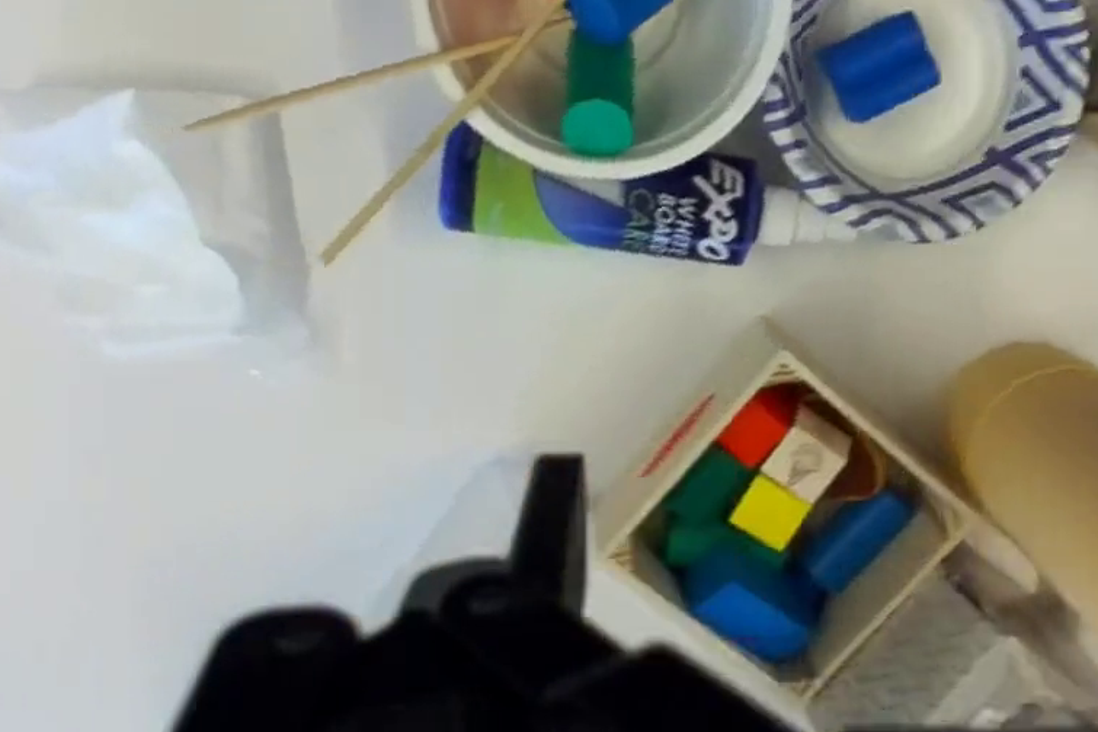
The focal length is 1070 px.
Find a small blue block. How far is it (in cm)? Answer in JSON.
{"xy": [879, 66], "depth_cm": 48.8}
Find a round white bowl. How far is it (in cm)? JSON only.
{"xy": [743, 37], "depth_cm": 46.5}
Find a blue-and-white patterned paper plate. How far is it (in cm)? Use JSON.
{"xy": [1046, 89], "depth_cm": 50.4}
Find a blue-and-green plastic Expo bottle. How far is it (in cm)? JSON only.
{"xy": [605, 198], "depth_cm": 47.5}
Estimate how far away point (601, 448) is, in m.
0.553
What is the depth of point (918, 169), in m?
0.527
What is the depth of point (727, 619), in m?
0.540
